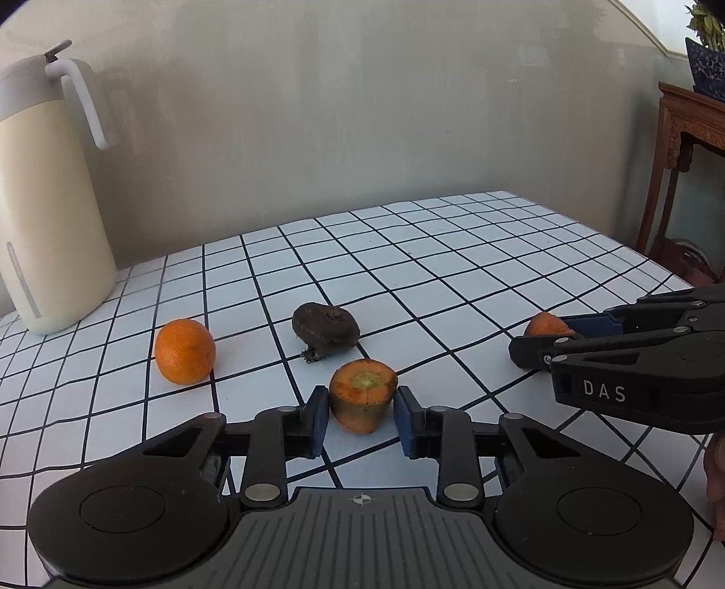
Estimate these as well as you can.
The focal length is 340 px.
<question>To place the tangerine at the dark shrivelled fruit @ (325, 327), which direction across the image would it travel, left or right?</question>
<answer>right</answer>
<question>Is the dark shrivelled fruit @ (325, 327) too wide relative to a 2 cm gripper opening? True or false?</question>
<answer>true</answer>
